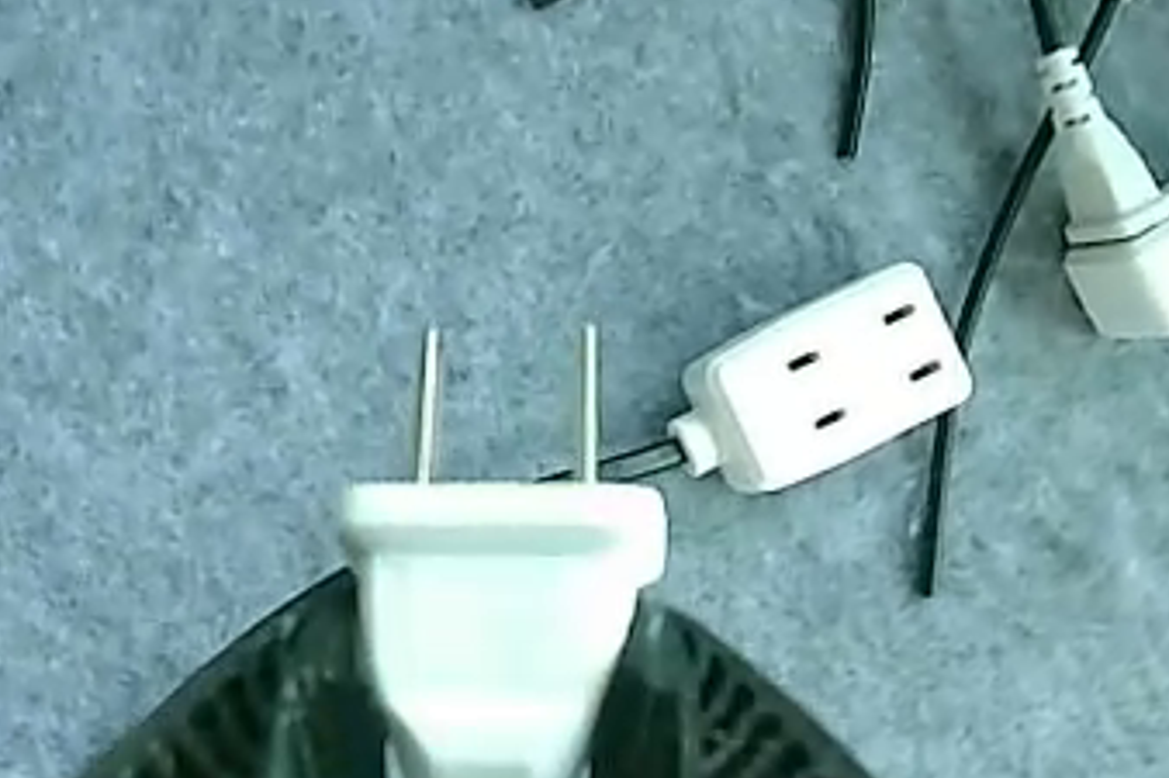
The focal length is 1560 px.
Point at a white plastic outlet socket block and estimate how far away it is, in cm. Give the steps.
Position in the image: (824, 382)
Opposite edges: (681, 455), (944, 323)
Apparent span = √((944 − 681)² + (455 − 323)²) = 294 px
True span ≈ 5.6 cm
Distance from the camera = focal length × true span ÷ apparent span = 1560 × 5.6 ÷ 294 = 29.7 cm
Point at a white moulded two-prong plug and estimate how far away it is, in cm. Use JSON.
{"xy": [499, 548], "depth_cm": 12.1}
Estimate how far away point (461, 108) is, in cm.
29.7
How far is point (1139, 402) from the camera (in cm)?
32.7
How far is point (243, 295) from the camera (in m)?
0.28
